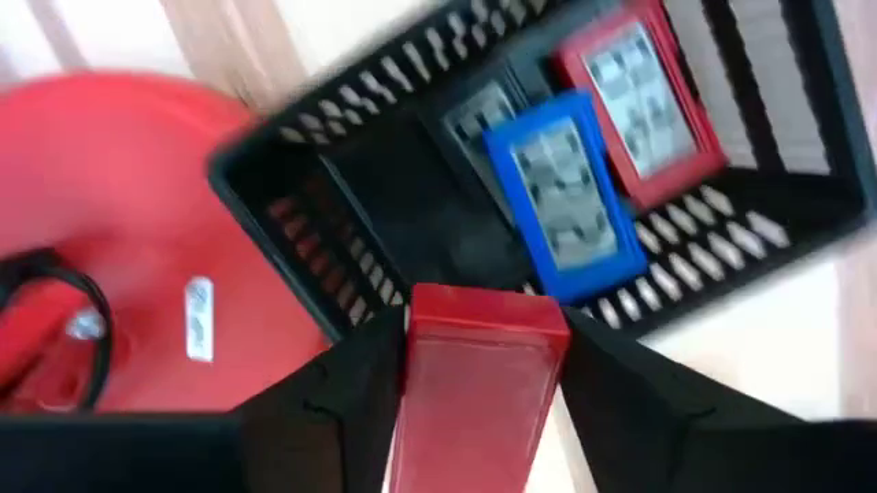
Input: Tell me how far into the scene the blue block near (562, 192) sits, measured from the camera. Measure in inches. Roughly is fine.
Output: 6 in
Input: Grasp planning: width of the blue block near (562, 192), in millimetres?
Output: 33 mm
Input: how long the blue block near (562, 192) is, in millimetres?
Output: 66 mm
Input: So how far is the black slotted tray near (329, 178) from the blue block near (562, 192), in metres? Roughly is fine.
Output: 0.08 m
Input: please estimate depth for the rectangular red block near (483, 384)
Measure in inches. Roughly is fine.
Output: 4 in
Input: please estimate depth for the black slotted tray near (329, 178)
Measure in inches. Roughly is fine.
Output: 7 in
